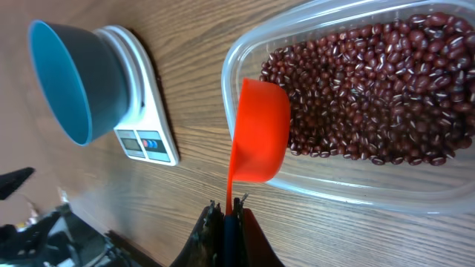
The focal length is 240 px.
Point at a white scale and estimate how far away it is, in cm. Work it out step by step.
Position in the image: (142, 130)
Opposite edges: (112, 25), (151, 161)
Size in the image = sqrt((151 - 112)^2 + (161 - 25)^2) = 141 px
True size ≈ 21.6 cm
Distance = focal length * true size / size in the image = 240 * 21.6 / 141 = 36.8 cm
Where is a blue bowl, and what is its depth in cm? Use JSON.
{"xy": [76, 65], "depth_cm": 26.4}
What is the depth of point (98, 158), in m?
0.615
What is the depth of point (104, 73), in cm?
29.3
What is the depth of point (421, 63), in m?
0.137
